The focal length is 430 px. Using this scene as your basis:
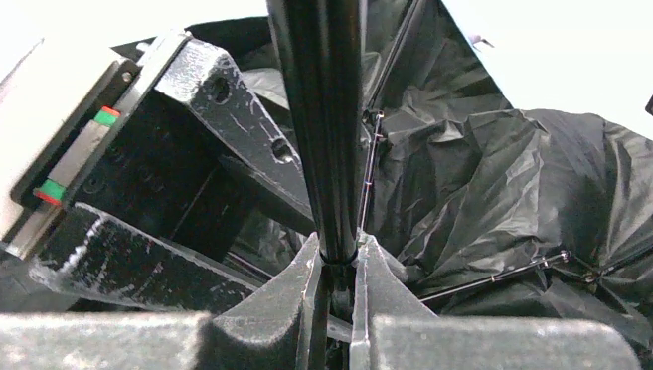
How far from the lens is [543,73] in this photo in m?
0.72

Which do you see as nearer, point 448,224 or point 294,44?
point 294,44

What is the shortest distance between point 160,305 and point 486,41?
830 millimetres

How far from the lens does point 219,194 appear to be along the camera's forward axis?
164mm

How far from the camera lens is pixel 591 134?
1.064 feet

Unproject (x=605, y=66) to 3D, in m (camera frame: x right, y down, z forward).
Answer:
(0.410, -0.174, 0.598)

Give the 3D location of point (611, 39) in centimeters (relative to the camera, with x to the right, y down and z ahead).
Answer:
(40.0, -20.5, 57.1)

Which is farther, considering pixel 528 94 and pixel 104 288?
pixel 528 94

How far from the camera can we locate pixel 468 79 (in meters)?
0.39

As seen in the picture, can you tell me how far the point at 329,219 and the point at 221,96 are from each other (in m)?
0.07

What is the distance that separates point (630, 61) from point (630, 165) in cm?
33.9

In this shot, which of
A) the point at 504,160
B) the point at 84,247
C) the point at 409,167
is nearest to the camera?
the point at 84,247

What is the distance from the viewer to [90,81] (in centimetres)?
12.5

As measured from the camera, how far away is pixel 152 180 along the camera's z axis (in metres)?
0.14

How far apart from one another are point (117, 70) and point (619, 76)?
0.67 m

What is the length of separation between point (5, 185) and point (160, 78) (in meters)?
0.05

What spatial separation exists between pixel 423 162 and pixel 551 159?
0.316 feet

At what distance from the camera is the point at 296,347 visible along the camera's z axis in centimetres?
6.2

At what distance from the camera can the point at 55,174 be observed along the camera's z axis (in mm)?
119

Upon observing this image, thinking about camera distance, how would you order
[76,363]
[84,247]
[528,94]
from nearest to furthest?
1. [76,363]
2. [84,247]
3. [528,94]

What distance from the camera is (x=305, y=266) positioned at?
0.361ft

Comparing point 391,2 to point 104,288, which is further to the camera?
point 391,2

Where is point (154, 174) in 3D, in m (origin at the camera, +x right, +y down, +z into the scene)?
(-0.053, -0.003, 0.138)
